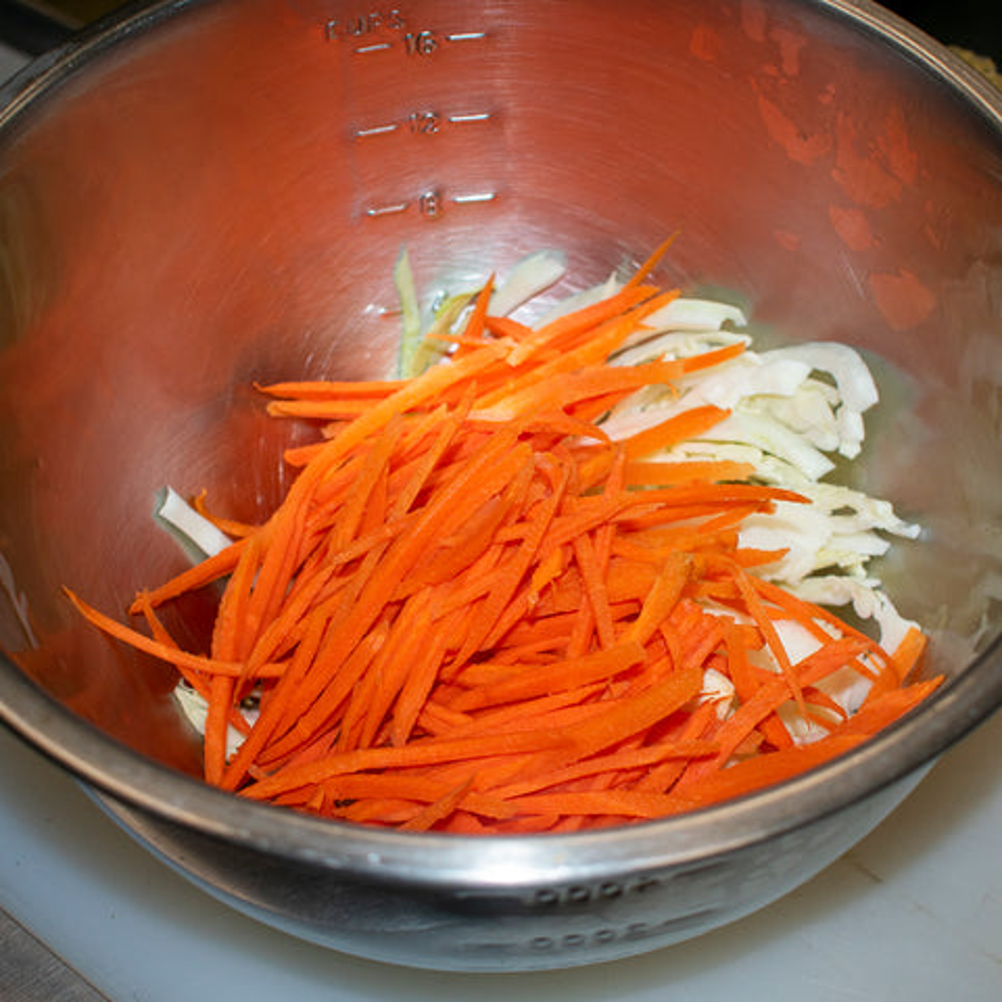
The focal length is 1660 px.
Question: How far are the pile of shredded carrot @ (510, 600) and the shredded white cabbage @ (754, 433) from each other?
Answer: 9.7 centimeters

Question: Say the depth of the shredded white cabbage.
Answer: 43.0 centimeters

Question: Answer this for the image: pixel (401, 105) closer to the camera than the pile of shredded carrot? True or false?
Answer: False

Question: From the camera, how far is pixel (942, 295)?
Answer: 39.4 centimeters

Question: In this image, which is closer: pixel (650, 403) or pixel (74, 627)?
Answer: Pixel (74, 627)

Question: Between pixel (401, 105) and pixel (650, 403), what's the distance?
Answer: 10.1 centimeters

